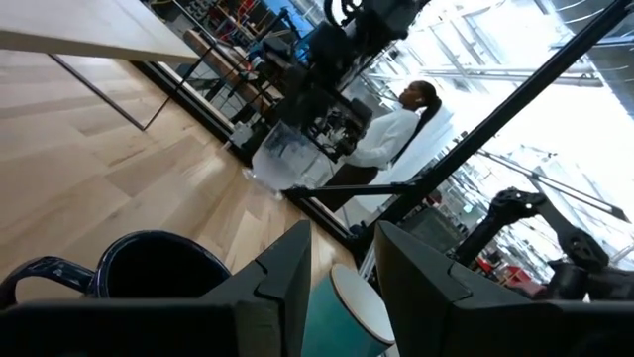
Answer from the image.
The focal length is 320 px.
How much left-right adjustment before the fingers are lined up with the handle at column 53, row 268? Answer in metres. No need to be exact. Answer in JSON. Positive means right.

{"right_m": -0.16}

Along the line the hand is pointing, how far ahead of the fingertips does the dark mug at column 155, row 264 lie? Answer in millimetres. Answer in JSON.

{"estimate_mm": 96}

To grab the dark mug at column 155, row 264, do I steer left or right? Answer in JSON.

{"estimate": "left"}

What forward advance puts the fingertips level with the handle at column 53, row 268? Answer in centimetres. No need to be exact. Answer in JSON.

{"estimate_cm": 5}

